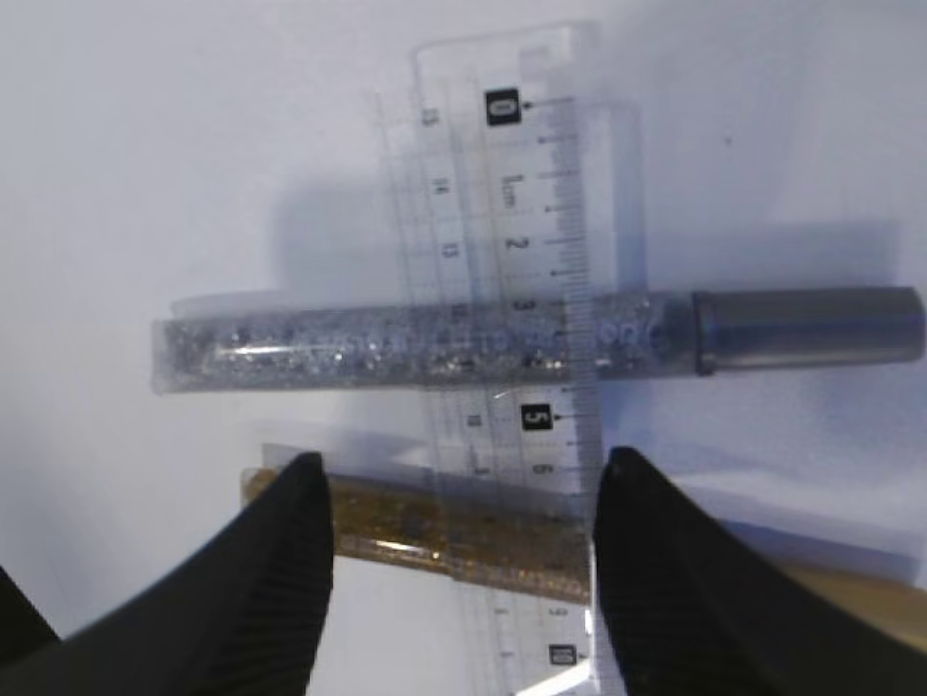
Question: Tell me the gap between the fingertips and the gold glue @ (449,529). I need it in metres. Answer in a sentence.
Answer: From the fingertips, the distance to the gold glue @ (449,529) comes to 0.024 metres.

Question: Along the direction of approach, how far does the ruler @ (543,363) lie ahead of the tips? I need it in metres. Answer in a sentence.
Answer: Along the gripper's pointing direction, the ruler @ (543,363) lies ahead of the fingertips by 0.009 metres.

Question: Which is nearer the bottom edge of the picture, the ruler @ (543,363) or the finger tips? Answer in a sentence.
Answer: The finger tips are nearer the bottom of the picture than the ruler @ (543,363).

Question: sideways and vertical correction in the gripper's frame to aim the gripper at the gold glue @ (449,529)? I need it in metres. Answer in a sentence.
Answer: The alignment correction needed for the gold glue @ (449,529) in the end effector's frame is 0.002 metres to the left and 0.022 metres down.

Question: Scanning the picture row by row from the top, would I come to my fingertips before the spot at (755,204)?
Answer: No.

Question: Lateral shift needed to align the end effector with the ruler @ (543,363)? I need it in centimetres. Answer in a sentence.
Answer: The sideways correction needed to align the end effector with the ruler @ (543,363) is 1.5 centimetres to the right.

